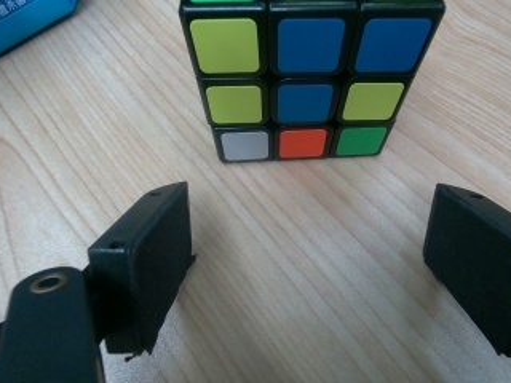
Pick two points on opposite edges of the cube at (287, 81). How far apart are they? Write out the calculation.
Physical size ~ 5.1 cm
Opposite edges: (197, 81), (411, 81)
Size in pixels = 411 - 197 = 214 px
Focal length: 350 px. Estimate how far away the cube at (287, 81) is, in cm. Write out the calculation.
Depth = focal length * physical size / size in pixels = 350 * 5.1 / 214 = 8.3 cm
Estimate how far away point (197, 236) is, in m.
0.107
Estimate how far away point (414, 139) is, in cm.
12.4
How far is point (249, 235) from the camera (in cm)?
10.7
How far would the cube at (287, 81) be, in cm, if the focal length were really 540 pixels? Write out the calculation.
Depth = focal length * physical size / size in pixels = 540 * 5.1 / 214 = 12.9 cm
